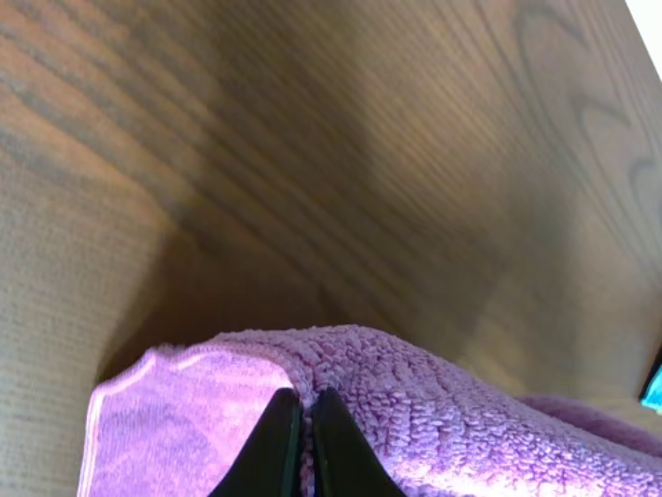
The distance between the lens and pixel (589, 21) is 375 millimeters.
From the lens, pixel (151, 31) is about 184 millimeters away.
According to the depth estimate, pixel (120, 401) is 196 millimeters from the camera.
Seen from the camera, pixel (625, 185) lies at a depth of 464 millimeters.
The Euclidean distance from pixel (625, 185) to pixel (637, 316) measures 174 millimeters.
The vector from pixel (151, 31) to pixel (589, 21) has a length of 355 millimeters.
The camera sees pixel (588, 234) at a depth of 438 millimeters.
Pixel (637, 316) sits 542 millimeters from the camera.
